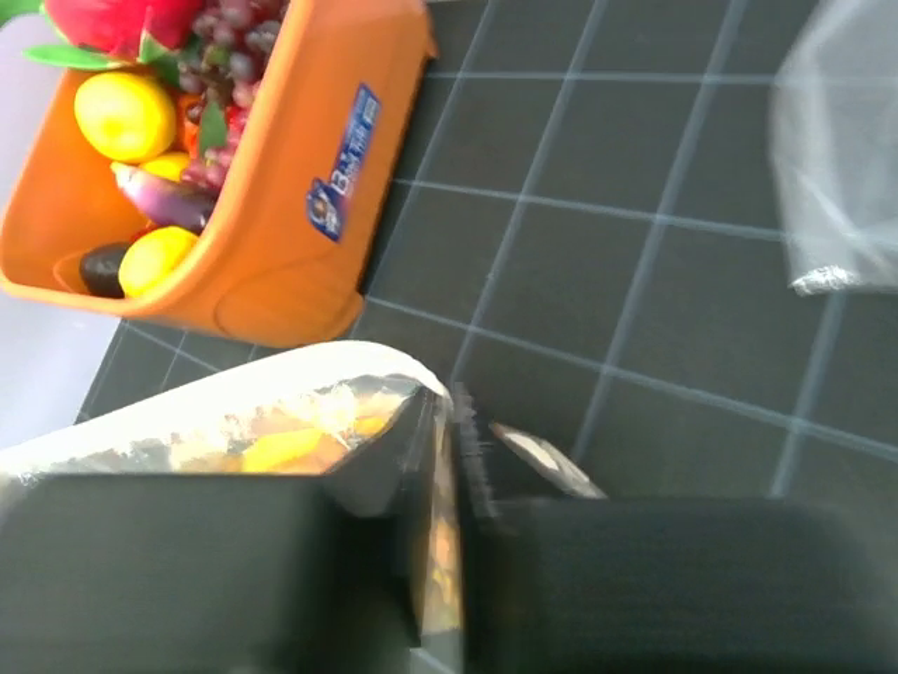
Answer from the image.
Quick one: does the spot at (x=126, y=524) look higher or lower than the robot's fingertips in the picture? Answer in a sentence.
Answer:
In the picture, the spot at (x=126, y=524) appears lower than the robot's fingertips.
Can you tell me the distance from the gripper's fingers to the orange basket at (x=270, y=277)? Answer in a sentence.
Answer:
The distance from the fingertips to the orange basket at (x=270, y=277) is 0.249 metres.
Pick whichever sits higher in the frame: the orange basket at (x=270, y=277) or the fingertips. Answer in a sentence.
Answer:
The orange basket at (x=270, y=277) is higher in the frame.
